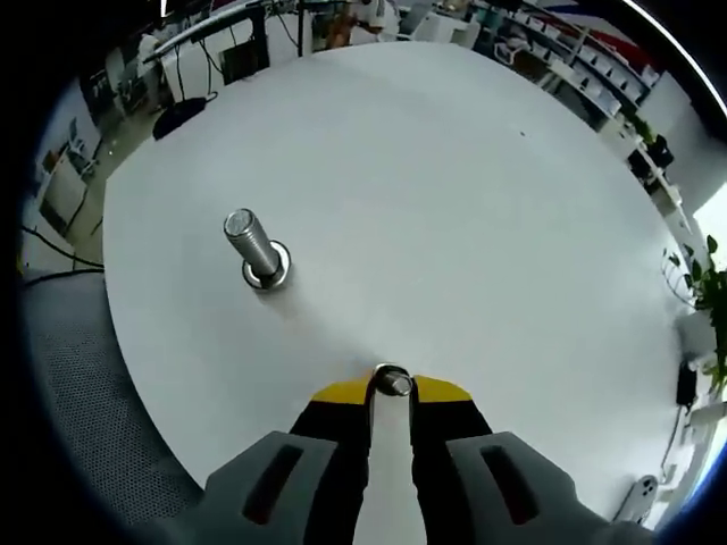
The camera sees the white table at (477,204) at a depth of 22 cm.
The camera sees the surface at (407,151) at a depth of 24 cm.
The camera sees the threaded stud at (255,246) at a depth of 12 cm.
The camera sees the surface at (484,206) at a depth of 22 cm.
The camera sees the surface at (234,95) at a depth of 27 cm.
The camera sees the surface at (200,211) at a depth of 18 cm.
